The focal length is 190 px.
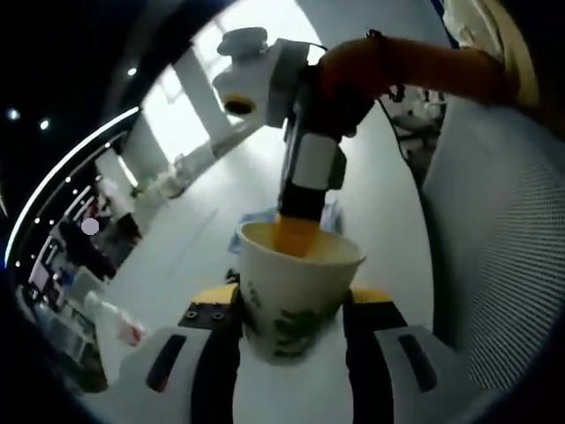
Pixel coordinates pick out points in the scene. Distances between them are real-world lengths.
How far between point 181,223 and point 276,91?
69.6 centimetres

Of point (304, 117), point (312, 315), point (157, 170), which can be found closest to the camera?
point (312, 315)

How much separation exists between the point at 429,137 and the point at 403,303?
1513mm

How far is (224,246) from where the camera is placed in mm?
404

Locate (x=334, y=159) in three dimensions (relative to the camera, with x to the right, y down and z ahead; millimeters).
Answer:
(25, -27, 101)

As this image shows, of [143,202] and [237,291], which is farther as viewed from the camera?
[143,202]

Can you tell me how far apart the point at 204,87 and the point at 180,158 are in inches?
47.74

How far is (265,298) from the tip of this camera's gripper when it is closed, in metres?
0.049

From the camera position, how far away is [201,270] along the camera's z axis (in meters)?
0.365

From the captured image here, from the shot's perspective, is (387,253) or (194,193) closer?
(387,253)

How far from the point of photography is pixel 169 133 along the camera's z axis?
3.175 meters

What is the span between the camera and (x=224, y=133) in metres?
2.790

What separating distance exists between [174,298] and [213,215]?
29.5cm

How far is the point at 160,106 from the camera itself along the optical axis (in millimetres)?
2759

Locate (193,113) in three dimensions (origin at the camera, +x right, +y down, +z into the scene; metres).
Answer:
(-1.693, -1.656, 2.694)

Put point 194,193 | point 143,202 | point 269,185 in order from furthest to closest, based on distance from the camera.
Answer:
1. point 143,202
2. point 194,193
3. point 269,185

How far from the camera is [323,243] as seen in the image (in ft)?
0.409

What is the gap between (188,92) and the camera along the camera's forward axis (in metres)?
2.424

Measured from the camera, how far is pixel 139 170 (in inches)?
171.82

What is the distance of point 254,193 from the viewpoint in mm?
555

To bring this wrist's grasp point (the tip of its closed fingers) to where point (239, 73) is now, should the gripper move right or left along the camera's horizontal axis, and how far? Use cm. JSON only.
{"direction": "left", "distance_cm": 3.2}

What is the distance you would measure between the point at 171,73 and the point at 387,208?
383.0 cm

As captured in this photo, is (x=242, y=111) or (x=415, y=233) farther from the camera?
(x=415, y=233)

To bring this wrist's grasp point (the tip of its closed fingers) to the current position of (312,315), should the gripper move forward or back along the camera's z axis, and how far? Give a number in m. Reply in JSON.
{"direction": "back", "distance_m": 0.048}

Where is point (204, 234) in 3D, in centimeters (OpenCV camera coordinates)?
(-24.3, 7.7, 49.1)

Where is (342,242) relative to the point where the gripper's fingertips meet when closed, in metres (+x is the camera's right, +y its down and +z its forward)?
(0.037, -0.028, -0.006)

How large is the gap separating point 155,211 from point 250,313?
7.571ft
